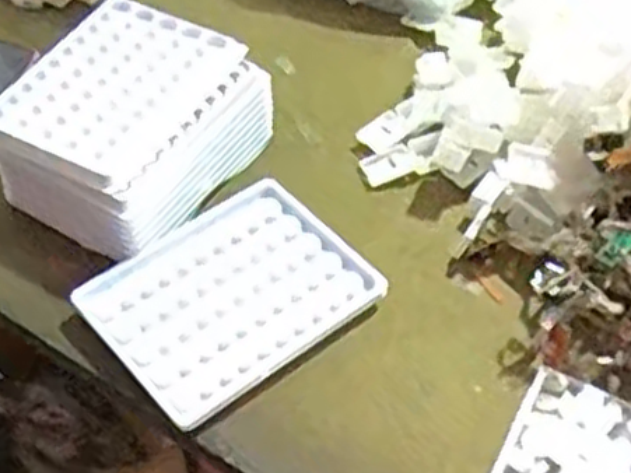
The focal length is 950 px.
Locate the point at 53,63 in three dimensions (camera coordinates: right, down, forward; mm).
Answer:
(-138, -91, 499)

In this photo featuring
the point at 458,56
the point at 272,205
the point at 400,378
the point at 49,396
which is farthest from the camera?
the point at 49,396

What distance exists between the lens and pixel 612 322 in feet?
1.530

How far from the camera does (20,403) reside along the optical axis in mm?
1081

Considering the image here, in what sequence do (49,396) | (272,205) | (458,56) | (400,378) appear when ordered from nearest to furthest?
(400,378) → (272,205) → (458,56) → (49,396)

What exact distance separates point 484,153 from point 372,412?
16.4cm

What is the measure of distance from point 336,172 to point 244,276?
0.319 feet

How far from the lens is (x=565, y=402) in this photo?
44.6 cm

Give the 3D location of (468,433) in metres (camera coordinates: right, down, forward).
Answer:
(0.069, 0.089, 0.436)

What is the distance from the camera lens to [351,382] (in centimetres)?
45.5

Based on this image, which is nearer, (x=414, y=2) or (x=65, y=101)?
(x=65, y=101)

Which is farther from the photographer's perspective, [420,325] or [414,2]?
[414,2]

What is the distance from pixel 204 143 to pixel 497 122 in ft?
0.526

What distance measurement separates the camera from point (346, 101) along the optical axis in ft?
1.906

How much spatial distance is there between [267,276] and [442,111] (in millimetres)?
147

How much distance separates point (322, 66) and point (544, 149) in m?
0.161

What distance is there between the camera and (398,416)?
441mm

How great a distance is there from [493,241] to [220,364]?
0.523 feet

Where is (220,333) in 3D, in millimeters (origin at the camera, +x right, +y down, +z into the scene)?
(-46, 47, 457)

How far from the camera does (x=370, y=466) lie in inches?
16.78

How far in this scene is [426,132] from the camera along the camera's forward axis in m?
0.547

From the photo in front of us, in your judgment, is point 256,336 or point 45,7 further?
point 45,7

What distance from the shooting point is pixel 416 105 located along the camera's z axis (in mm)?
558
